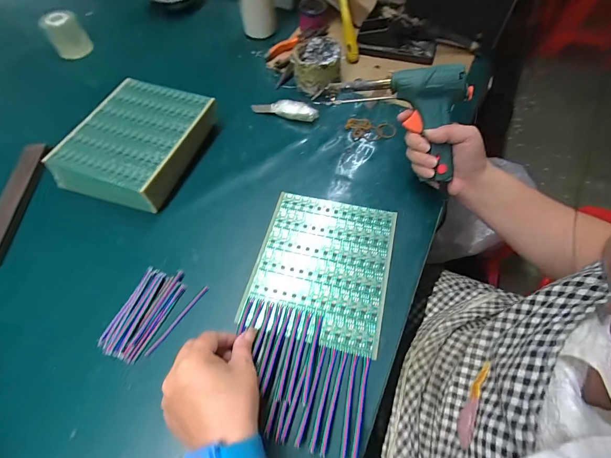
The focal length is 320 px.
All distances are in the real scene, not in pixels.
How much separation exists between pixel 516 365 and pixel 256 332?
0.800ft

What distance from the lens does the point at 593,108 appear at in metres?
1.459

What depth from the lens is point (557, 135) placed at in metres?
1.537

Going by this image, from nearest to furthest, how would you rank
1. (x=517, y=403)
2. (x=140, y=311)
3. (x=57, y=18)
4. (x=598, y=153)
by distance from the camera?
(x=517, y=403) < (x=140, y=311) < (x=57, y=18) < (x=598, y=153)

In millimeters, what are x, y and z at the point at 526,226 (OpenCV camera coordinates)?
(284, -4, 406)

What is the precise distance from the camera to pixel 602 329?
19.9 cm

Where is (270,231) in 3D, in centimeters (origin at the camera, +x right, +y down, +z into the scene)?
(-4.8, 0.4, 43.0)

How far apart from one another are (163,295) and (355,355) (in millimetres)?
240

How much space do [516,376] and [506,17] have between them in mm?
677

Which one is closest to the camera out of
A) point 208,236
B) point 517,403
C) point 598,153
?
point 517,403

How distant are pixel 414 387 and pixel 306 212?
0.827 ft

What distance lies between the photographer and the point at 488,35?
63.1cm

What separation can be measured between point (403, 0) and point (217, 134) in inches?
21.12

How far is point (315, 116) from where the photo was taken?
534 millimetres

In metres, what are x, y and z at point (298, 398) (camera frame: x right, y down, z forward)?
(-0.007, 0.171, 0.320)

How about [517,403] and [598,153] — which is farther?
[598,153]

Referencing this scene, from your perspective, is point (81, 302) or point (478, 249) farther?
point (478, 249)

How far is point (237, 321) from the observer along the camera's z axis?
0.370 meters

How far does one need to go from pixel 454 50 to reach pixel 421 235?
0.456 m

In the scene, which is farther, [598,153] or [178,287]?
[598,153]

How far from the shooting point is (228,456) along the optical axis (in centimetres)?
24.3

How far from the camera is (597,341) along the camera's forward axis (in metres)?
0.195

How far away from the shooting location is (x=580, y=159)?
1.454 metres
